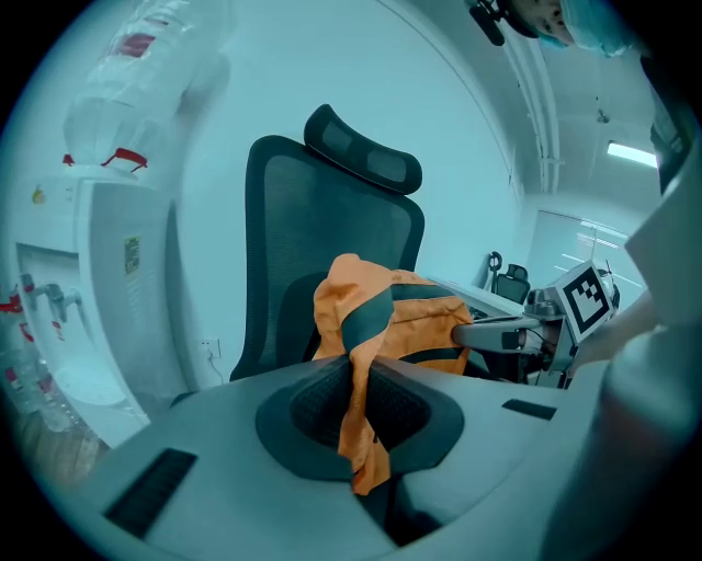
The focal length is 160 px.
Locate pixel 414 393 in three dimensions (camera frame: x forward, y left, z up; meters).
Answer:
(0.062, -0.028, -0.052)

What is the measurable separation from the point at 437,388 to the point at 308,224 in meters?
0.355

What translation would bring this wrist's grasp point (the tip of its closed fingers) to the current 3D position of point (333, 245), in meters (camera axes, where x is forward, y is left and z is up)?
(0.267, 0.049, 0.126)

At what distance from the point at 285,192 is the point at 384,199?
27.5cm

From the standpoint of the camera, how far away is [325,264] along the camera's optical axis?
36.1 cm

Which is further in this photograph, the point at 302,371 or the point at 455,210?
the point at 455,210

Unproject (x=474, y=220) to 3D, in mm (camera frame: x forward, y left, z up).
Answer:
(1040, -918, 424)

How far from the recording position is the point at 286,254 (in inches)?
12.74

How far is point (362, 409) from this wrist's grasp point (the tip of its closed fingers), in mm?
39

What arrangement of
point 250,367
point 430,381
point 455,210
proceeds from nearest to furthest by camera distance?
point 430,381 → point 250,367 → point 455,210

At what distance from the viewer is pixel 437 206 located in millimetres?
774

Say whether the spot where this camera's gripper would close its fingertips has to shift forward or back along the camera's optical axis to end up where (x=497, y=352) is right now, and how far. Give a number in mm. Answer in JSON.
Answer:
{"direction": "forward", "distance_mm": 33}

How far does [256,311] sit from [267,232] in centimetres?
15.7

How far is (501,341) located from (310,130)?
1.593ft

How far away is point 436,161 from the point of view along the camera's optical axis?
0.677 meters

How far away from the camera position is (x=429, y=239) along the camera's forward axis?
2.687 ft

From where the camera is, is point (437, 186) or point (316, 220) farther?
point (437, 186)

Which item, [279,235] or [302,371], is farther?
[279,235]

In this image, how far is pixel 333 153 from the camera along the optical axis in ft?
1.129

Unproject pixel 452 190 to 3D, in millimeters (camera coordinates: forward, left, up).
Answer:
(805, -580, 503)

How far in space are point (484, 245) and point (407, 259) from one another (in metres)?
1.283

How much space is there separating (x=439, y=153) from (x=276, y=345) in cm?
104.7

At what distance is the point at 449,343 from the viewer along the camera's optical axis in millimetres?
168

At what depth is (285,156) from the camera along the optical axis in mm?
296

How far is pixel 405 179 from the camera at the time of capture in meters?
0.448

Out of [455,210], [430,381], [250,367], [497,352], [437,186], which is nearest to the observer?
[430,381]

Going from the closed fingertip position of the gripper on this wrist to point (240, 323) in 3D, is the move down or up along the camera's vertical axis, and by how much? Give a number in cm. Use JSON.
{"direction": "down", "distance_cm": 10.0}
